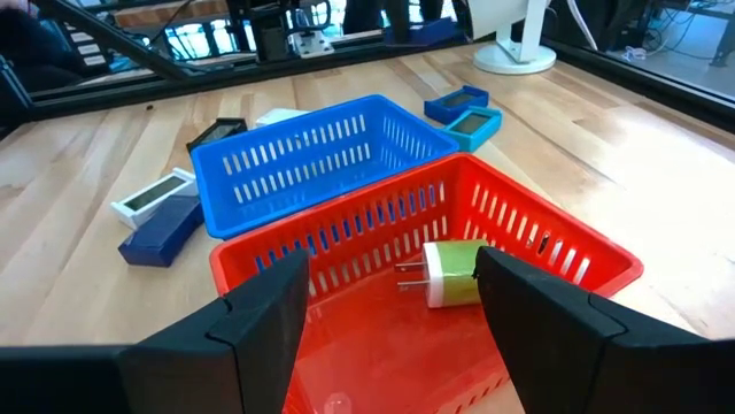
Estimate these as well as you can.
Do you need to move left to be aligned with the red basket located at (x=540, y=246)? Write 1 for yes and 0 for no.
0
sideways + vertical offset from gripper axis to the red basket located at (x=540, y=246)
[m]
right 0.077 m; down 0.030 m
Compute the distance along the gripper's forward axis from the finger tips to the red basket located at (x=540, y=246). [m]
around 0.075 m
